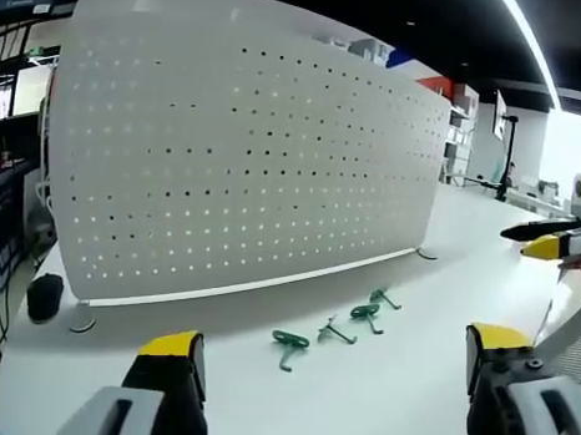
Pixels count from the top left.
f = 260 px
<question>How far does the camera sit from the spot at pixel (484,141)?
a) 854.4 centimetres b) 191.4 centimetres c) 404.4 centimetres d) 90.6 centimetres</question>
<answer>c</answer>
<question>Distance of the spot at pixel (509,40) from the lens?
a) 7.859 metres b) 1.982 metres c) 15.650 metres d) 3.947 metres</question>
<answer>b</answer>
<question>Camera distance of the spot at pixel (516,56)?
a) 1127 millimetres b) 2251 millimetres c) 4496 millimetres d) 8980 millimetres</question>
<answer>b</answer>
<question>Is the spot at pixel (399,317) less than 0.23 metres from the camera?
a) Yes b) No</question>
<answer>b</answer>
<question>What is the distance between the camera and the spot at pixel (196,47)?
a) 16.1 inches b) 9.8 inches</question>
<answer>b</answer>
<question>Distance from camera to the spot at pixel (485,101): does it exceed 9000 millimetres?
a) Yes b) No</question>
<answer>b</answer>
